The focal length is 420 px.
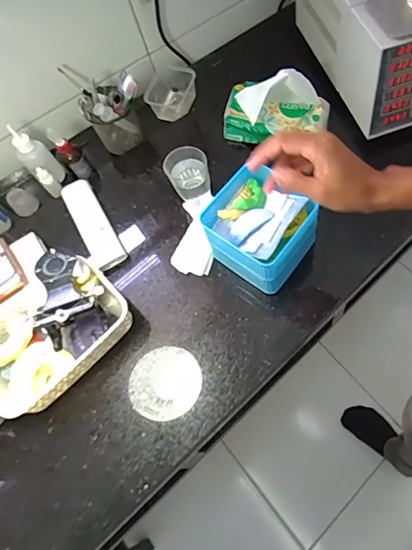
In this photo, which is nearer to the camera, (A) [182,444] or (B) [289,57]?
(A) [182,444]

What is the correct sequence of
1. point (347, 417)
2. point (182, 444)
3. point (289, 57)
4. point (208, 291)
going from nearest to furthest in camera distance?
point (182, 444) < point (208, 291) < point (289, 57) < point (347, 417)

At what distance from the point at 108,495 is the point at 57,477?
7.2 cm

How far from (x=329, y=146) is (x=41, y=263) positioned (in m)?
0.424

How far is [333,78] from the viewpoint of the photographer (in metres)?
0.770

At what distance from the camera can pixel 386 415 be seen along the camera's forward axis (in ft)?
4.131

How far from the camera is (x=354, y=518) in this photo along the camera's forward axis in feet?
3.942

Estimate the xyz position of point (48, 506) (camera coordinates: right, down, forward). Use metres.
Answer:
(-0.181, 0.274, 0.629)

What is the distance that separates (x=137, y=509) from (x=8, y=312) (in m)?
0.325

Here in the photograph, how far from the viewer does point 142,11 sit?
2.495 ft

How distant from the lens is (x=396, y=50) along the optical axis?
1.844 ft

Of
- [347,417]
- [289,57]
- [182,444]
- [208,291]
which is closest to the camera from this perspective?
[182,444]

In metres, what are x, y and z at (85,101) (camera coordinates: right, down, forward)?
(-0.204, -0.312, 0.757)

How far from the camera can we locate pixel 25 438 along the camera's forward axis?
66.8cm

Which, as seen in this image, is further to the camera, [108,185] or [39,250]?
[108,185]

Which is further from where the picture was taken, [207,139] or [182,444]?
[207,139]

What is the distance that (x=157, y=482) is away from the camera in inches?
24.09

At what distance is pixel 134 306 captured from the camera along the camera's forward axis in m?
0.700

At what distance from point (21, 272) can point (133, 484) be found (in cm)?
34.1

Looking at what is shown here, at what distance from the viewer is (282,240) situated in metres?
0.590

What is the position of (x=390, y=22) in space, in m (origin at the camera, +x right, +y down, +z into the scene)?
(0.282, -0.390, 0.560)

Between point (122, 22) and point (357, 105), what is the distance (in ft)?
1.888

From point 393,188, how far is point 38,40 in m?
0.909
